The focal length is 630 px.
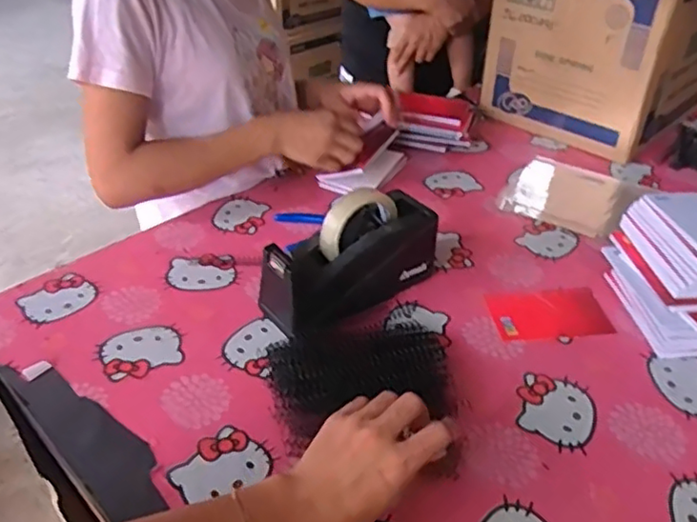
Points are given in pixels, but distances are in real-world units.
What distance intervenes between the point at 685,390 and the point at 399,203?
356mm

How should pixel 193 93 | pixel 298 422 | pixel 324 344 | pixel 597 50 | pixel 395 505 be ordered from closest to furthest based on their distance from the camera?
pixel 395 505
pixel 298 422
pixel 324 344
pixel 193 93
pixel 597 50

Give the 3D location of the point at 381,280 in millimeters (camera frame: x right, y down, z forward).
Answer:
(37, 22, 702)

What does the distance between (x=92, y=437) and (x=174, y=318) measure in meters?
0.170

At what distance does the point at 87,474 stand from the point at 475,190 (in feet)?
2.169

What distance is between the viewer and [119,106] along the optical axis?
2.505 ft

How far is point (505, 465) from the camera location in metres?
0.556

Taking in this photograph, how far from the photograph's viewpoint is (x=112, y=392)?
2.020 feet

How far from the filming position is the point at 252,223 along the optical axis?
0.866 metres

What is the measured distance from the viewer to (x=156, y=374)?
63.5cm

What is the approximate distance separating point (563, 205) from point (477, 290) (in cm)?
40.1

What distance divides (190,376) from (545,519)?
1.159 ft

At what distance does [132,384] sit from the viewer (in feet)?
2.051

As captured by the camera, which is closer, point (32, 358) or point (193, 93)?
point (32, 358)

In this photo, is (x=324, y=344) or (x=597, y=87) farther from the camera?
(x=597, y=87)

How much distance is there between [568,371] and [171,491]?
404 mm

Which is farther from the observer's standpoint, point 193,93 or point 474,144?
point 474,144

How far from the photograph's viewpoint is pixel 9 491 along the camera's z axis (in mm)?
1498

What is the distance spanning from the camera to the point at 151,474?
53.5cm

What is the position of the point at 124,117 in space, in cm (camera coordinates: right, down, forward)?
(-27.5, -17.6, 77.3)

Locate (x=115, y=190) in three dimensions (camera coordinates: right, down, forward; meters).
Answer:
(-0.297, -0.089, 0.805)

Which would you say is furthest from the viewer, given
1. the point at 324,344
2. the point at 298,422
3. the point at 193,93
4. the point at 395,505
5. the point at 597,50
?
the point at 597,50

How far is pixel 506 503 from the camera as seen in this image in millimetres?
525
